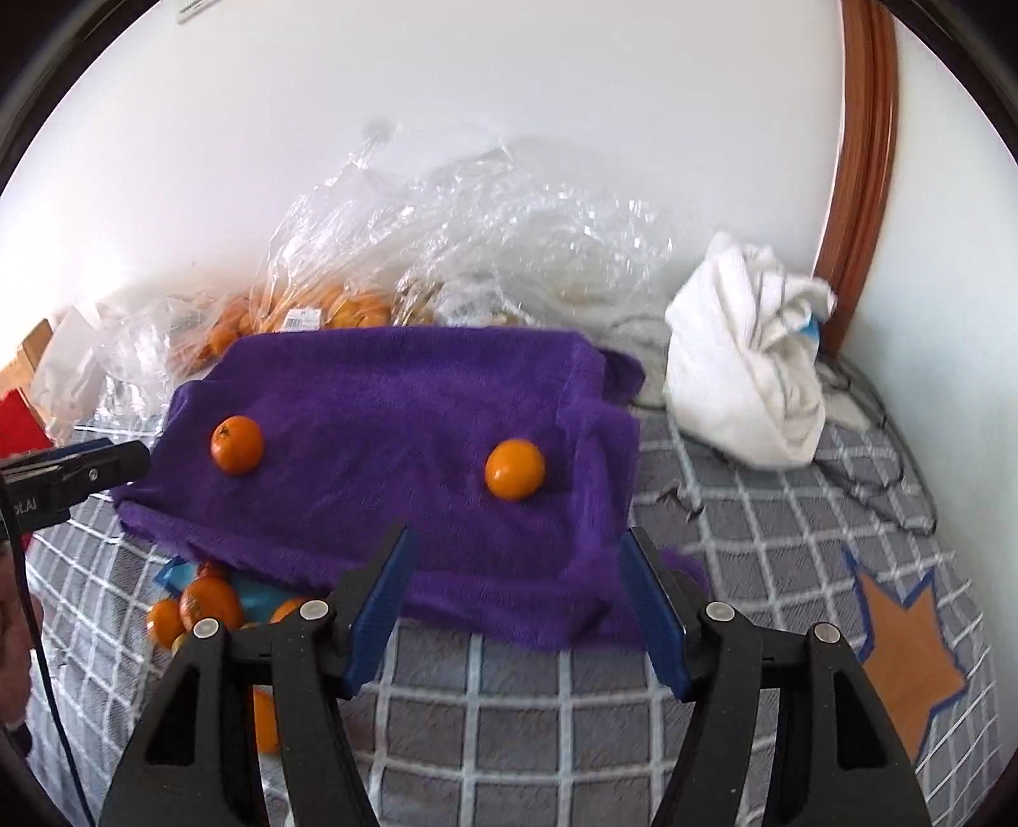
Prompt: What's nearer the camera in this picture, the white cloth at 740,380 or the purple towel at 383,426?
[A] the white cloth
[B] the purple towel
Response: [A] the white cloth

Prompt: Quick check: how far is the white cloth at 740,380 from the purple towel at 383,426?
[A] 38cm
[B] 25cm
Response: [B] 25cm

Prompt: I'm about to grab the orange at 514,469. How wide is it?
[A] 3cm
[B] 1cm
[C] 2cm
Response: [A] 3cm

